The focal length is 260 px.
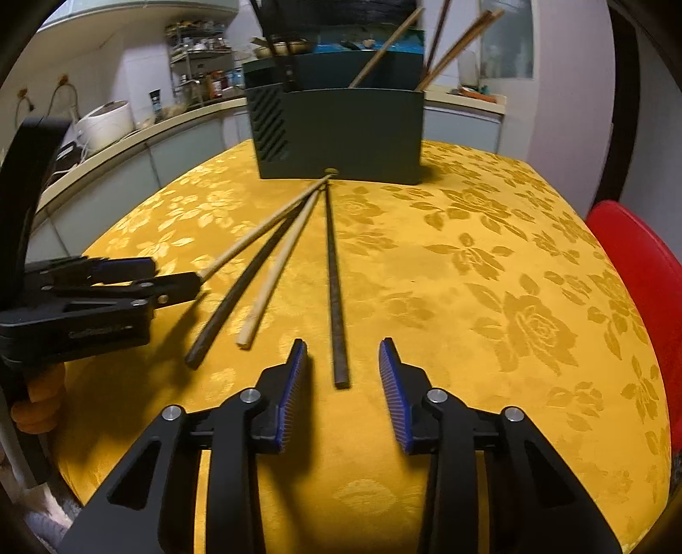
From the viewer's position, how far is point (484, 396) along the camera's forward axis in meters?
0.108

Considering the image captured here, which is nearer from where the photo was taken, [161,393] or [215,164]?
[161,393]

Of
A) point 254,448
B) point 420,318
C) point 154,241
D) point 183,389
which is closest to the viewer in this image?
point 254,448

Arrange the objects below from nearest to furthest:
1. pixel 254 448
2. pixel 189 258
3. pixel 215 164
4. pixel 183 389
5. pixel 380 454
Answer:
pixel 254 448, pixel 380 454, pixel 183 389, pixel 189 258, pixel 215 164

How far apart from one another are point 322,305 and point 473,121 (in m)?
0.996

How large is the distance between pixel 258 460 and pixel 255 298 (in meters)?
0.100

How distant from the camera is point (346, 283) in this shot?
170mm

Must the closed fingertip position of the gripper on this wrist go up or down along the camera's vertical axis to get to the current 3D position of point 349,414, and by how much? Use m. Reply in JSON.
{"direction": "down", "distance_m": 0.023}

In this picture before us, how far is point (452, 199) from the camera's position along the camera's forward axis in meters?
0.262

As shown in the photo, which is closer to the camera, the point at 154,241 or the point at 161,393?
the point at 161,393

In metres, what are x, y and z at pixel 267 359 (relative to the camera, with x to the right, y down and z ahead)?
(-0.038, 0.040, 0.130)

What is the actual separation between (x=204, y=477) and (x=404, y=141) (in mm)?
325

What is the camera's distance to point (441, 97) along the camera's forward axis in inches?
28.62

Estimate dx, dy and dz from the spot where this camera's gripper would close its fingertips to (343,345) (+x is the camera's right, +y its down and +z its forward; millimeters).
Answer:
(1, -4, 5)

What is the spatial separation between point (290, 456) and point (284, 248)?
0.145 meters

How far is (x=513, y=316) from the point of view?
142mm

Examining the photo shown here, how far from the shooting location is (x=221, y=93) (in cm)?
107.5

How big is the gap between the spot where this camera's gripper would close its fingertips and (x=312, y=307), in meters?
0.039

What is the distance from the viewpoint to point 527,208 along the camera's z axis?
0.253 metres

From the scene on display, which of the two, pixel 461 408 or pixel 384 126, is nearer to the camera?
pixel 461 408

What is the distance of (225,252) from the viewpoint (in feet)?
0.643

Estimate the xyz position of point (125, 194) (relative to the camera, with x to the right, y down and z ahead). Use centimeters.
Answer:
(-69.4, -28.4, 59.7)

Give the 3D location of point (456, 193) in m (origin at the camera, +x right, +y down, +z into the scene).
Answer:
(0.135, -0.104, 0.272)

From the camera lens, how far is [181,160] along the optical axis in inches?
31.72

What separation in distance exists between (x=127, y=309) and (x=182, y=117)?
1.049m

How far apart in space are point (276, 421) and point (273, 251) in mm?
148

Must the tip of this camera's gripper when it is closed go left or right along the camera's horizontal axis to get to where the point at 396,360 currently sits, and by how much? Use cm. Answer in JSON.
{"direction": "right", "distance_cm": 2.2}
